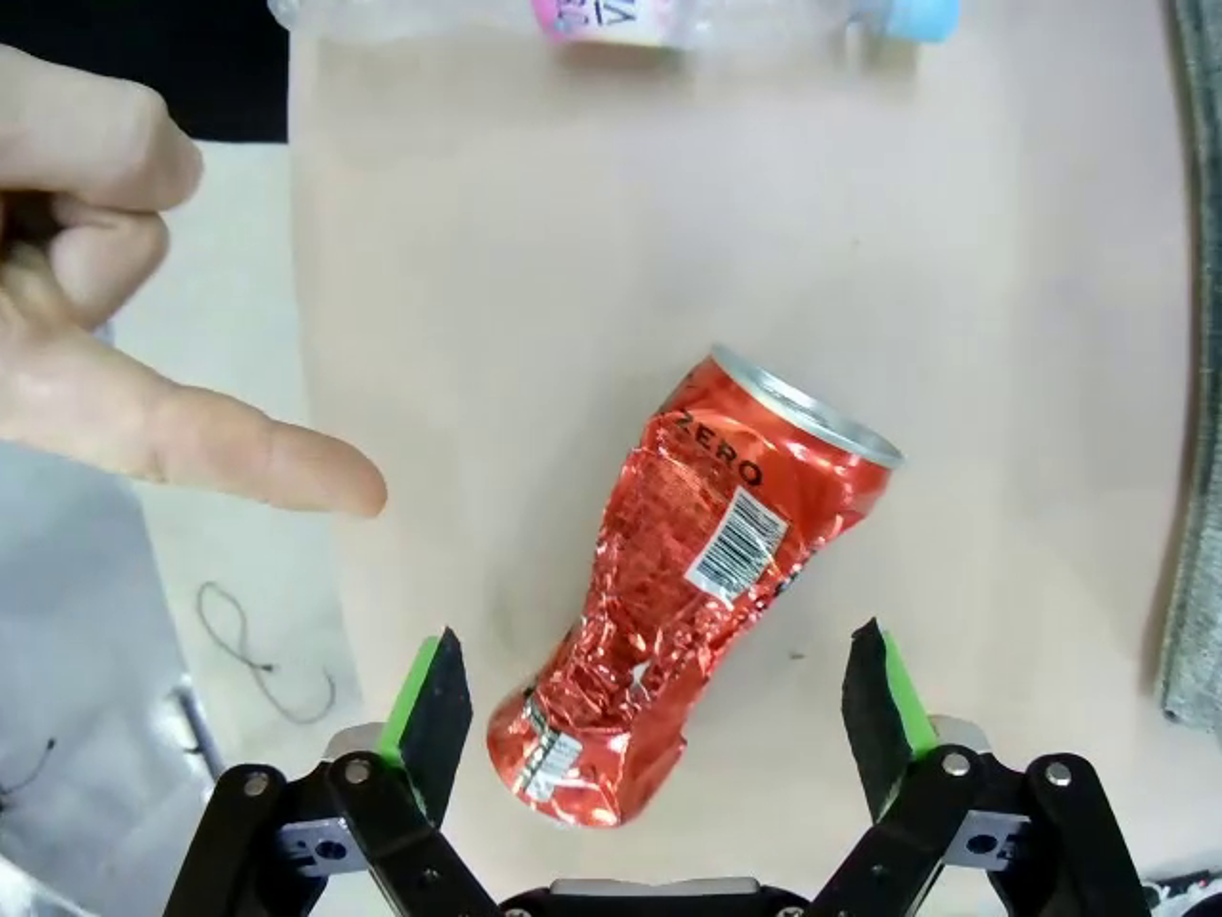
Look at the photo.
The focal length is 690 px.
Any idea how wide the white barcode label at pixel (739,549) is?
13 mm
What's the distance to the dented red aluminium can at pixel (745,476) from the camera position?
137 mm
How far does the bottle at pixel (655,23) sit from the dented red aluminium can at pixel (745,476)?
103 mm
